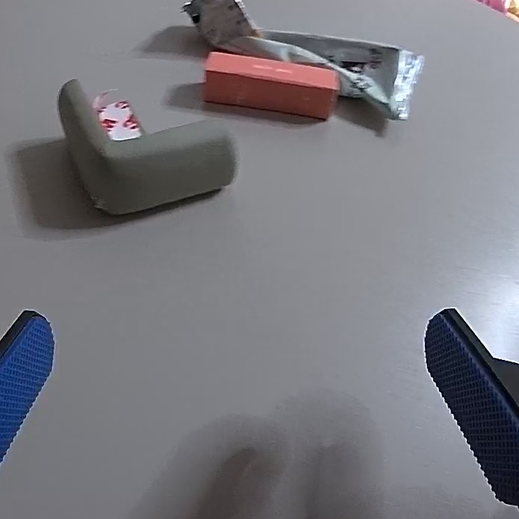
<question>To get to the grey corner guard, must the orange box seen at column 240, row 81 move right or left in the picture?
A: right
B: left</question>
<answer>B</answer>
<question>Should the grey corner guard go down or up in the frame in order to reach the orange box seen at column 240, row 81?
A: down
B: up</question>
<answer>B</answer>
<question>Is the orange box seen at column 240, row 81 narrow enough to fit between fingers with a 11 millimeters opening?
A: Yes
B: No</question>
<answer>B</answer>
